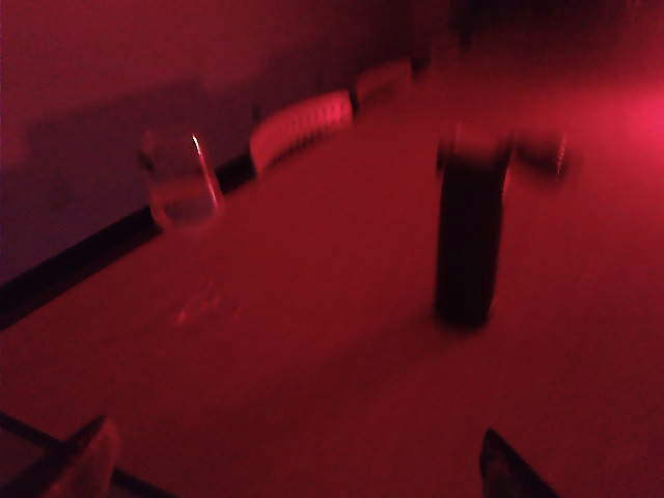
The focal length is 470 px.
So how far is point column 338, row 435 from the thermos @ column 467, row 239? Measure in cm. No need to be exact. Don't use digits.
twenty-two centimetres
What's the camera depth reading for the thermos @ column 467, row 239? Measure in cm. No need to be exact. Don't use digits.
forty-seven centimetres
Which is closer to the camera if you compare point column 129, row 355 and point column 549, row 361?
point column 549, row 361
